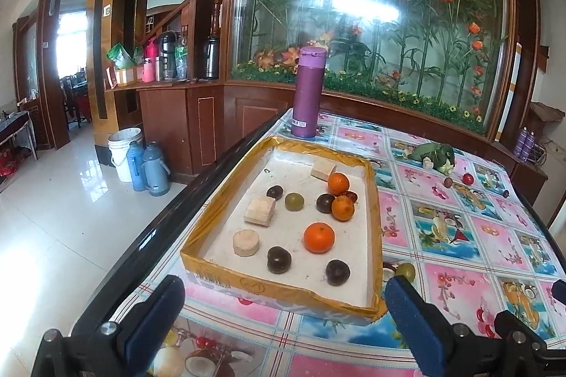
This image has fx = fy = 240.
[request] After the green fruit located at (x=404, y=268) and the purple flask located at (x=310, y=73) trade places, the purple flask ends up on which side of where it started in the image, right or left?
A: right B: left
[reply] A
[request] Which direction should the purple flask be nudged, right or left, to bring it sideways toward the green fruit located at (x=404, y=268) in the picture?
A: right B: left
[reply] A
